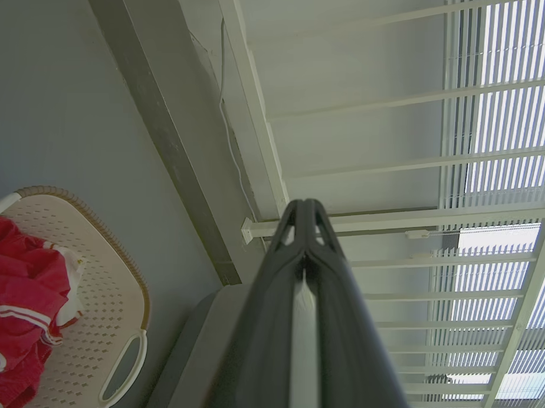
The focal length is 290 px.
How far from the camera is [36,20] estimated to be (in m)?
0.46

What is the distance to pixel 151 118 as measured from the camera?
0.68 meters

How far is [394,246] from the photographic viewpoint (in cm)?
109.6

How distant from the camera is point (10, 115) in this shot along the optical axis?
16.71 inches

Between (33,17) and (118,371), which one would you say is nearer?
(33,17)

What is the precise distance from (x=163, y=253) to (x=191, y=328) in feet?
0.63

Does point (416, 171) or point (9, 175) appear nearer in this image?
point (9, 175)

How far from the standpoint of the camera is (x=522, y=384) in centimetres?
141.5

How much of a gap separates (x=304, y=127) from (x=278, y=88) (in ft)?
0.46

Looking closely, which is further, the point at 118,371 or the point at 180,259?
the point at 180,259

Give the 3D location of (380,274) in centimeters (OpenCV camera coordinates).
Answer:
(41.8, 27.5, 110.1)

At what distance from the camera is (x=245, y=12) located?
0.76 m

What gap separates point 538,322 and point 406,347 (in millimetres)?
604

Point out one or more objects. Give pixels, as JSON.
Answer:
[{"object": "sofa-side handle", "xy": [122, 367]}]

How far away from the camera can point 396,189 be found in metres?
0.93

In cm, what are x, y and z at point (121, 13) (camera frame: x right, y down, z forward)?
(-30.0, -37.9, 56.2)

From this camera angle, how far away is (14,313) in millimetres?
350

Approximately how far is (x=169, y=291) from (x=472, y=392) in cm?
150.8
